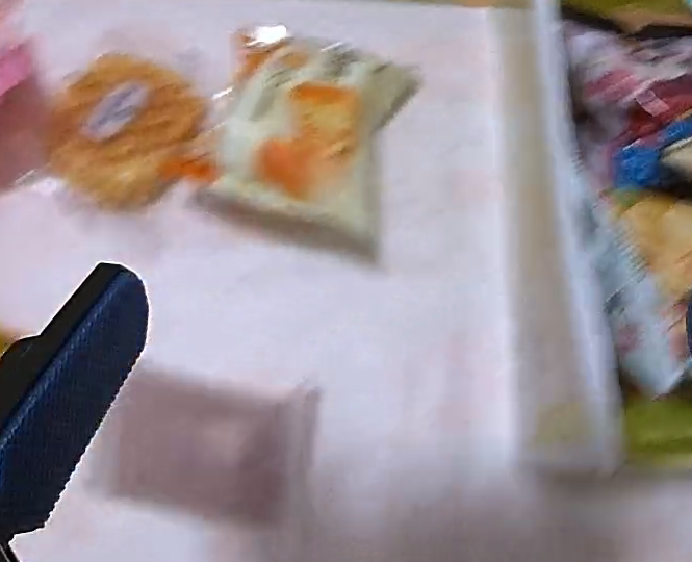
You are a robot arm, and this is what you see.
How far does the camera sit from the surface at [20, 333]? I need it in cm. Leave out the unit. 33
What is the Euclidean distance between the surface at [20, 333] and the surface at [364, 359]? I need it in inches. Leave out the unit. 7
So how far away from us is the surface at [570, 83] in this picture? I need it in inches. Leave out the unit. 12
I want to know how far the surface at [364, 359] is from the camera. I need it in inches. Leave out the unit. 13
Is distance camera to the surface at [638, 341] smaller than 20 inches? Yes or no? yes
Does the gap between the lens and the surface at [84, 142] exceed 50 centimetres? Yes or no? no
